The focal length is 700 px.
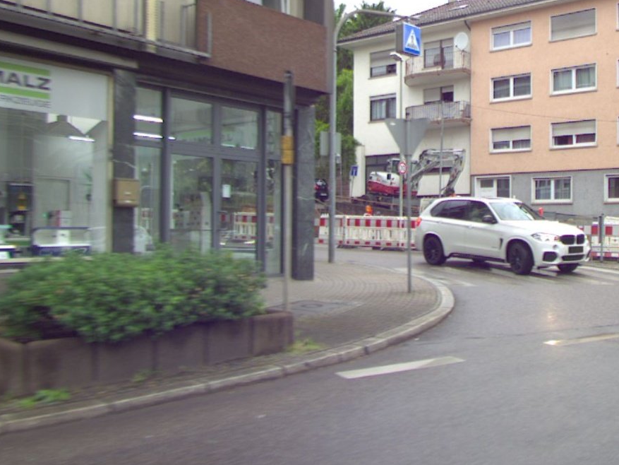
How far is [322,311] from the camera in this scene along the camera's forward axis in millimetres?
9453

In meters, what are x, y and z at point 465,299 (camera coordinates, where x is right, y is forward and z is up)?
(2.56, 11.29, -1.06)

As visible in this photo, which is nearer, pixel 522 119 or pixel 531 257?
pixel 531 257

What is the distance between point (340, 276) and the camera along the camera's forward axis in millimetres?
14152

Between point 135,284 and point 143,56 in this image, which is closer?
point 135,284

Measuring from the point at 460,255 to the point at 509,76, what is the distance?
23.3 m

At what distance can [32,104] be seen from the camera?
32.5 ft

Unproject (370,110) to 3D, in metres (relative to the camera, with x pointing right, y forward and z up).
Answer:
(4.00, 44.57, 7.53)

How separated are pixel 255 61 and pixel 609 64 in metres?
27.2

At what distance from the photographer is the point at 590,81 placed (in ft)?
113

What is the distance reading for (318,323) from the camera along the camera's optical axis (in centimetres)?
852

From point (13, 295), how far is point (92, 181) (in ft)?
17.5

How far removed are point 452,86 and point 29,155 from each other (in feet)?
94.4

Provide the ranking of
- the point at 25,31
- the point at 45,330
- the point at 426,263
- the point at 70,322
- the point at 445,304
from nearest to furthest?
the point at 70,322
the point at 45,330
the point at 25,31
the point at 445,304
the point at 426,263

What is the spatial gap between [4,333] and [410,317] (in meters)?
4.84

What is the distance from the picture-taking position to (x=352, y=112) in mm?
46317

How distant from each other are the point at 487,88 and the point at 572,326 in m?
31.4

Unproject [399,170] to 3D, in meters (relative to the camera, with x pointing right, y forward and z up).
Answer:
(4.39, 33.25, 2.84)

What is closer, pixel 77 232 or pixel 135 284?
pixel 135 284

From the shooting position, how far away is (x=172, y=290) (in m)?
6.08

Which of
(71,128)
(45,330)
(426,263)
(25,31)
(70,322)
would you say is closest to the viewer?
(70,322)

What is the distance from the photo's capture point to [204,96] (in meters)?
12.2

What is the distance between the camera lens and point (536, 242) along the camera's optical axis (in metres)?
15.2
